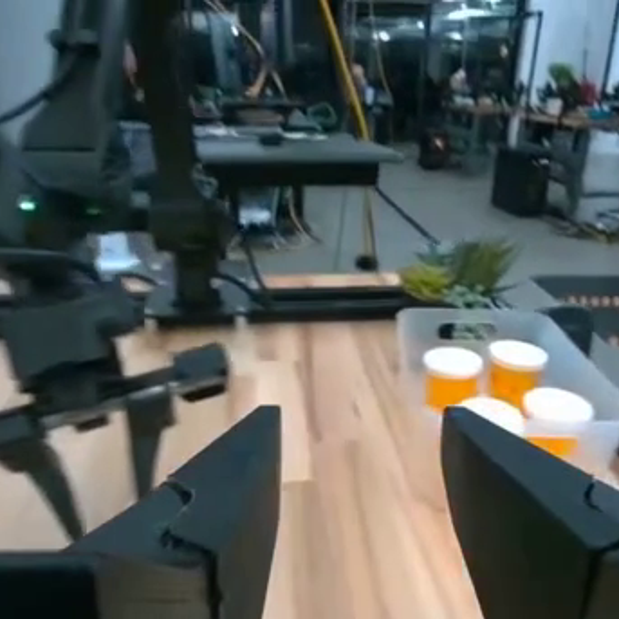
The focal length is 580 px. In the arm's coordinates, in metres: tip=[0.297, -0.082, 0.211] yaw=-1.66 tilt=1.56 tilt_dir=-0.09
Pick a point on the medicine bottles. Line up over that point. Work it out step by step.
Medicine bottles: at (455, 376)
Where the gripper would land: below the picture
Error right in the picture ≈ 0.106 m
Error up in the picture ≈ 0.317 m
Picture right, in the arm's axes = (cos(yaw), sin(yaw)) = (cos(-1.66), sin(-1.66)) = (-0.089, -0.996)
Picture up, in the arm's axes = (-sin(yaw), cos(yaw)) = (0.996, -0.089)
Move = error right × picture right + error up × picture up = 0.106 × (-0.089, -0.996) + 0.317 × (0.996, -0.089) = (0.306, -0.134) m
New position = tip + move = (0.297, -0.082) + (0.306, -0.134) = (0.603, -0.216) m
Length of the move = √(0.306² + (-0.134)²) = 0.334 m
Lined up to begin with (within 0.02 m)? 0.334 ≥ 0.02, so no
